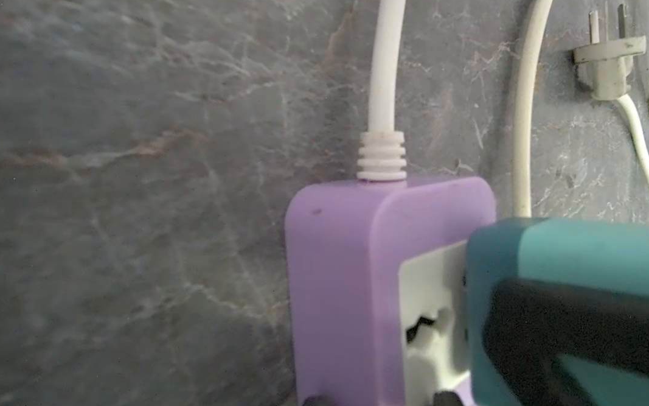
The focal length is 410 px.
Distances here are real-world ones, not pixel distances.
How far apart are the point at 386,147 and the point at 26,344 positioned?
80 millimetres

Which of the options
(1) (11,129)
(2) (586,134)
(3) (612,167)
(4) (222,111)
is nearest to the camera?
(1) (11,129)

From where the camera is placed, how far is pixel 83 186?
0.079 m

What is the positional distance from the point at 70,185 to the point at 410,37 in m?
0.101

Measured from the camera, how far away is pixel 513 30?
0.553 feet

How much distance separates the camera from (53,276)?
0.078 metres

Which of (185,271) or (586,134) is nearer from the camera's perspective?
(185,271)

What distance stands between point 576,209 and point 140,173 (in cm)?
22.7

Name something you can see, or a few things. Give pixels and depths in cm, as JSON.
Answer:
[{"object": "purple power strip", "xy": [336, 294], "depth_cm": 9.1}]

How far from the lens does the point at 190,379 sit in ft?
0.305

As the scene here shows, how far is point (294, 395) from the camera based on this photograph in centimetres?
10.9

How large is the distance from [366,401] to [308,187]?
0.158 ft

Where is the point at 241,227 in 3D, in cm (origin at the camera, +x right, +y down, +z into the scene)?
(-1.8, 0.5, 9.8)

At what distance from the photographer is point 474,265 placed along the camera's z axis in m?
0.090

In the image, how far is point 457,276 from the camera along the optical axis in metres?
0.098

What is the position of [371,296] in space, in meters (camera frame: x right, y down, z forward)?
(0.010, 0.017, 0.083)

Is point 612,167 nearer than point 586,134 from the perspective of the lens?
No

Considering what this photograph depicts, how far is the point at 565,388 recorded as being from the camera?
0.071m
